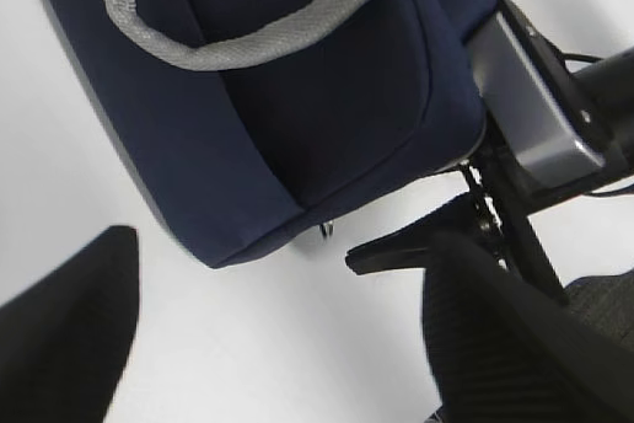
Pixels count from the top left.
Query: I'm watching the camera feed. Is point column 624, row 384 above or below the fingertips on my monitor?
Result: below
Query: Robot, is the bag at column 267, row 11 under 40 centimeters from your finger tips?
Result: yep
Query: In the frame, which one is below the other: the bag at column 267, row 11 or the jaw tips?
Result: the jaw tips
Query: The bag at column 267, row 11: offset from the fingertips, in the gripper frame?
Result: left: 0.7 centimeters; up: 2.9 centimeters; forward: 14.3 centimeters
